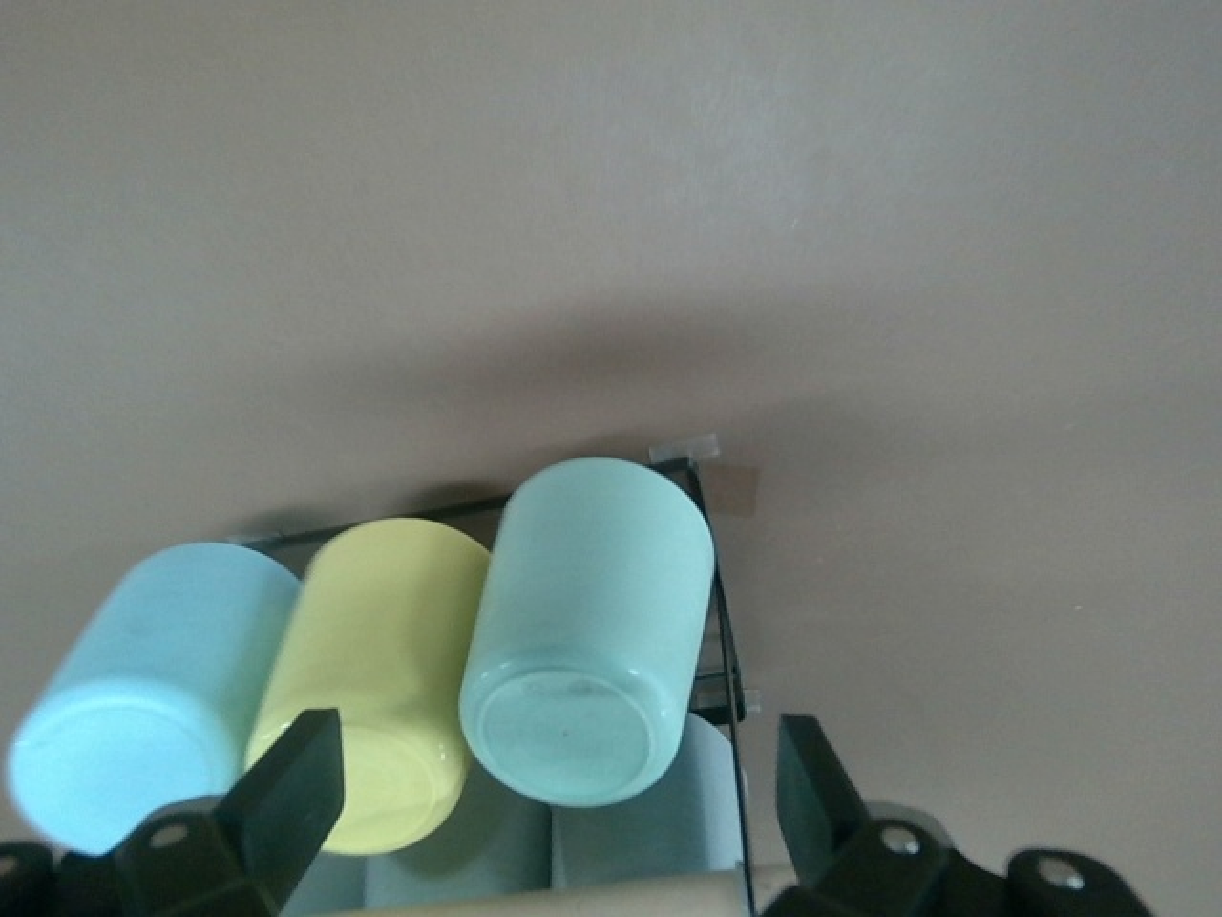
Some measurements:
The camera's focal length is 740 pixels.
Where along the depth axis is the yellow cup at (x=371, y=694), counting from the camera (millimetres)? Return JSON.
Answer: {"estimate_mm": 193}
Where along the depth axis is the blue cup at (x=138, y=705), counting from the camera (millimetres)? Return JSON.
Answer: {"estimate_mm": 203}
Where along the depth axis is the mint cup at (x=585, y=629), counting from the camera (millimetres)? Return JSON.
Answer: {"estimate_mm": 187}
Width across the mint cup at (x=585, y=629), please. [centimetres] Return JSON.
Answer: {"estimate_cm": 6}
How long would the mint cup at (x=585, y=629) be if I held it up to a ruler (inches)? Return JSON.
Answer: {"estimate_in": 4}
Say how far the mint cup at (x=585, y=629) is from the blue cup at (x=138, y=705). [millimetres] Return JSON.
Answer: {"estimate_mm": 128}
